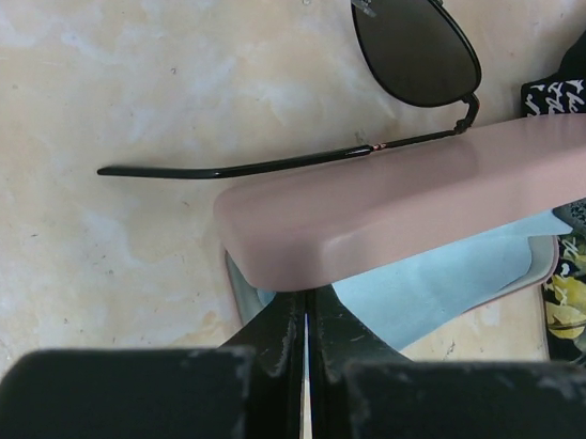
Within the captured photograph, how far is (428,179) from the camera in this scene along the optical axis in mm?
114

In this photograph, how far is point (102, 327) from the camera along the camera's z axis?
159 millimetres

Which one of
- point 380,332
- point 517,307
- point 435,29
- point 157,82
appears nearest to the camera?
point 435,29

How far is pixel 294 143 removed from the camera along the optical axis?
0.178m

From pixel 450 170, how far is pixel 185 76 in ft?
0.349

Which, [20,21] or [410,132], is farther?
[410,132]

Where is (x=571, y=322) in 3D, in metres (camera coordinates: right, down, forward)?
(0.144, 0.053, 0.209)

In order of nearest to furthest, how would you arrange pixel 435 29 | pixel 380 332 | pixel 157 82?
pixel 435 29
pixel 157 82
pixel 380 332

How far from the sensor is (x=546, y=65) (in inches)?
8.53

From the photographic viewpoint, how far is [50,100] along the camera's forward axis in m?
0.151

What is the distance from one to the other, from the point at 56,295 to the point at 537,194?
0.163 meters

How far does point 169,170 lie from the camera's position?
15.4 centimetres

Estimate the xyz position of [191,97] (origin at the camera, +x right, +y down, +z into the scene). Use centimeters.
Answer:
(-3.9, -4.8, 16.5)

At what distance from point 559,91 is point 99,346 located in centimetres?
22.0

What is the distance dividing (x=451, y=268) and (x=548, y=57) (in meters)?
0.127

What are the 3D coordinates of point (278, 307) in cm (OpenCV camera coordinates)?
(-0.4, 2.2, 10.6)

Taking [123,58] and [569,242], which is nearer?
[123,58]

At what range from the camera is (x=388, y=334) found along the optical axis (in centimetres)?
18.5

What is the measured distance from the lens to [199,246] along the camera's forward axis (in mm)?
168

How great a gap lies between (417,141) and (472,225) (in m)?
0.083

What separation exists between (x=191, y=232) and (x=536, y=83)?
0.563 feet

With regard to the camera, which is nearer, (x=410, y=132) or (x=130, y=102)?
(x=130, y=102)

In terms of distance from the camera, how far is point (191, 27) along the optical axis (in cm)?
16.4
